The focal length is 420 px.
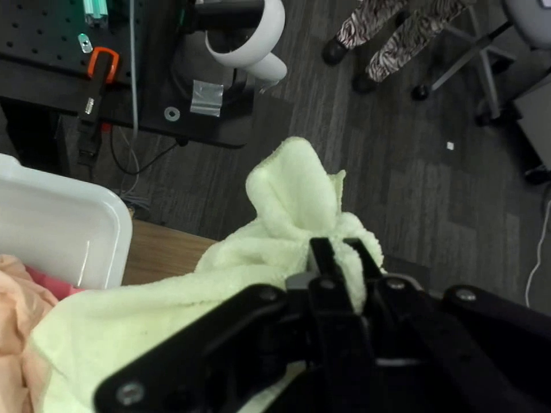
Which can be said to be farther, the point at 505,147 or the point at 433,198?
the point at 505,147

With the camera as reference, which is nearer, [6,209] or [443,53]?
[6,209]

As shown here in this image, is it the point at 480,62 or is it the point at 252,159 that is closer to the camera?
the point at 252,159

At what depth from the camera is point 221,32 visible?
1.543ft

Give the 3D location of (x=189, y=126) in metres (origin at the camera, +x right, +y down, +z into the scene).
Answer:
(-0.109, -0.101, 0.530)

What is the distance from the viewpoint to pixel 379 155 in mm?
1914

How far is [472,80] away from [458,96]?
16.5cm

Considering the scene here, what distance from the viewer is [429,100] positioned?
213.5 cm

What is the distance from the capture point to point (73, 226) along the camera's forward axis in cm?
38.8

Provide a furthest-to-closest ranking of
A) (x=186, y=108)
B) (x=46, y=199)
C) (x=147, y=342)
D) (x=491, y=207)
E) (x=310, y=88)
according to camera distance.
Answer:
(x=491, y=207)
(x=310, y=88)
(x=186, y=108)
(x=46, y=199)
(x=147, y=342)

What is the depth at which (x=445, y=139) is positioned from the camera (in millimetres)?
2113

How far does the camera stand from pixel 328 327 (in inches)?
3.89

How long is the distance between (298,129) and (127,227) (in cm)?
148.7

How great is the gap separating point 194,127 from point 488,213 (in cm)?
195.7

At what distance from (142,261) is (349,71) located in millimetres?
1577

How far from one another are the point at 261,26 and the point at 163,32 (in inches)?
6.49

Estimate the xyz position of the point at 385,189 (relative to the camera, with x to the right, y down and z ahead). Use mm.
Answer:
(488, -77, 1883)

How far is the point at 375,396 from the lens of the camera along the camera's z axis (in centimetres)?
7.5

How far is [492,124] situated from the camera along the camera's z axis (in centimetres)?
224.8

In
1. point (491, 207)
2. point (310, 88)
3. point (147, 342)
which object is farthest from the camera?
point (491, 207)

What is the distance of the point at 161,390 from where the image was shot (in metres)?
0.08

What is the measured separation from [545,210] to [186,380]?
262.6cm

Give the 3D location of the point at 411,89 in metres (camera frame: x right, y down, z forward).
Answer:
(0.670, -0.576, 2.102)
